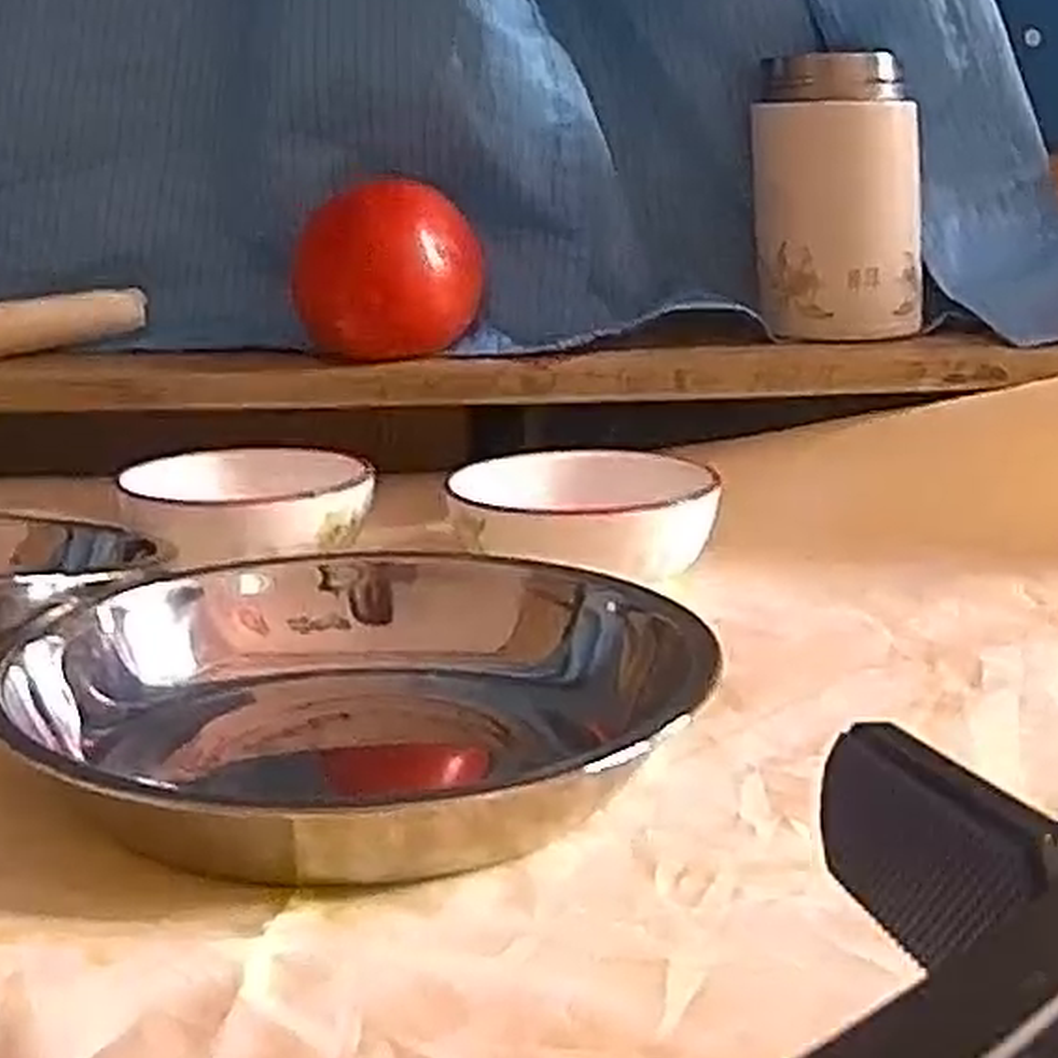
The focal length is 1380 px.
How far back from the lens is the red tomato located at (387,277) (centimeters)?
49.8cm
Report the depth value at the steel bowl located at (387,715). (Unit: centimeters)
32.0cm
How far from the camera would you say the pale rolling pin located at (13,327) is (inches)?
21.8in
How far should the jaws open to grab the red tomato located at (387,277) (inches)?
2.8in
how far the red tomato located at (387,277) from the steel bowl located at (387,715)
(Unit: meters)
0.213m
